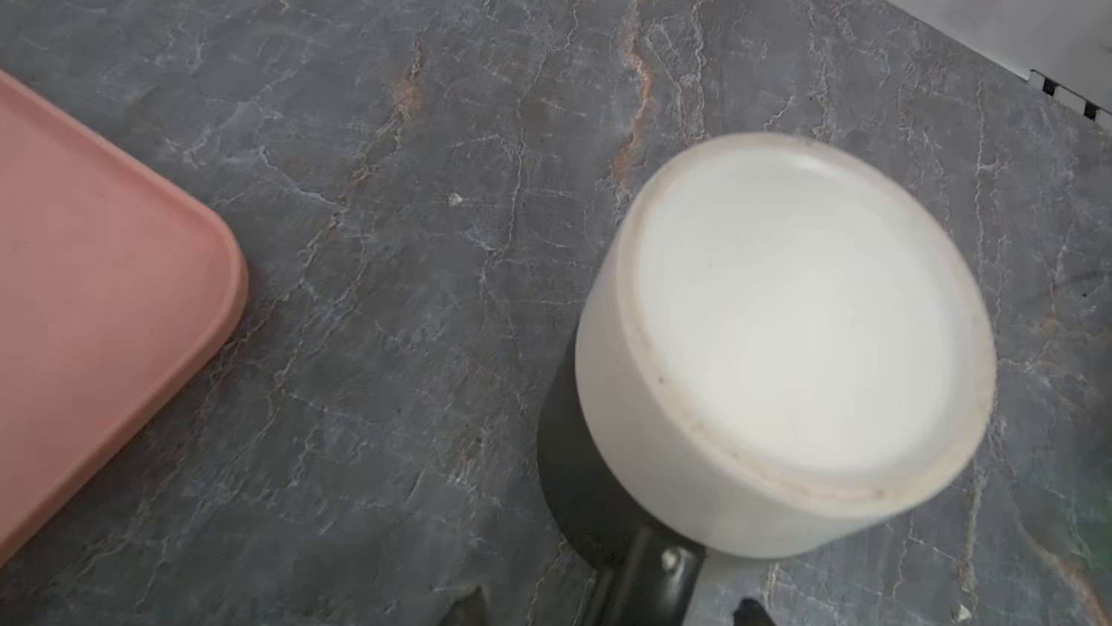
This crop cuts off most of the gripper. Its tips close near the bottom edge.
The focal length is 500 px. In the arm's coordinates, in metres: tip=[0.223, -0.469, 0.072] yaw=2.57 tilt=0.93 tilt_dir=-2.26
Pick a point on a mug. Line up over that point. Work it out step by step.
Mug: at (768, 400)
Going straight down, the gripper lands at: (603, 621)
Gap right in the picture ~ 0.018 m
Gap up in the picture ~ 0.029 m
Picture right, in the arm's axes = (cos(yaw), sin(yaw)) = (cos(2.57), sin(2.57)) = (-0.841, 0.541)
Picture up, in the arm's axes = (-sin(yaw), cos(yaw)) = (-0.541, -0.841)
Move = gap right * picture right + gap up * picture up = 0.018 * (-0.841, 0.541) + 0.029 * (-0.541, -0.841) = (-0.031, -0.015) m
Goal = tip + move = (0.223, -0.469) + (-0.031, -0.015) = (0.192, -0.484) m
Distance to move = sqrt((-0.031)**2 + (-0.015)**2) = 0.034 m
Lined up to begin with (within 0.02 m)? 0.034 >= 0.02, so no
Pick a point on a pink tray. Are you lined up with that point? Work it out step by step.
Pink tray: at (67, 279)
Going straight down, the gripper lands at: (603, 621)
Gap right in the picture ~ -0.168 m
Gap up in the picture ~ 0.092 m
Picture right, in the arm's axes = (cos(yaw), sin(yaw)) = (cos(2.57), sin(2.57)) = (-0.841, 0.541)
Picture up, in the arm's axes = (-sin(yaw), cos(yaw)) = (-0.541, -0.841)
Move = gap right * picture right + gap up * picture up = -0.168 * (-0.841, 0.541) + 0.092 * (-0.541, -0.841) = (0.092, -0.168) m
Goal = tip + move = (0.223, -0.469) + (0.092, -0.168) = (0.315, -0.637) m
Distance to move = sqrt(0.092**2 + (-0.168)**2) = 0.192 m
Lined up (within 0.02 m)? 0.192 >= 0.02, so no
